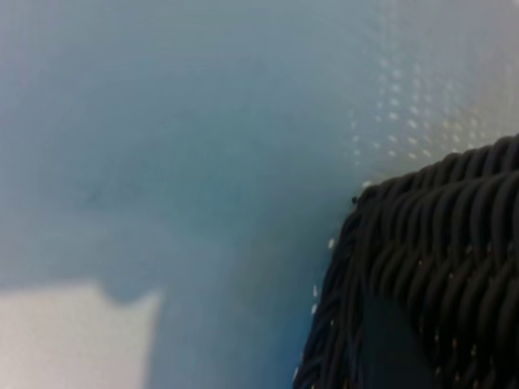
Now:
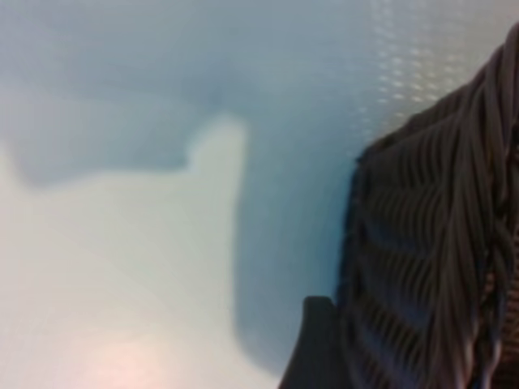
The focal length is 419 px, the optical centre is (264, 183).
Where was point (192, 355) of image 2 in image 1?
out of view
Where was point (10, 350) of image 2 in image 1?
out of view
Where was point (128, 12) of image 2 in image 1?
[136, 42]
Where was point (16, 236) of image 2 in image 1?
out of view
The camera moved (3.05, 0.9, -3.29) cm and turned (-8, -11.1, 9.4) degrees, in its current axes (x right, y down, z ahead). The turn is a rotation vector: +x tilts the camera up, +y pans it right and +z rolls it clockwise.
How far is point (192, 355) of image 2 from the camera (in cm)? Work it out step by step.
Same point in image 1: out of view, so can't triangulate
Depth by eye ≈ 21.1 cm
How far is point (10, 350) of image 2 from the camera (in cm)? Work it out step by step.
Same point in image 1: out of view, so can't triangulate
Depth by eye ≈ 17.4 cm
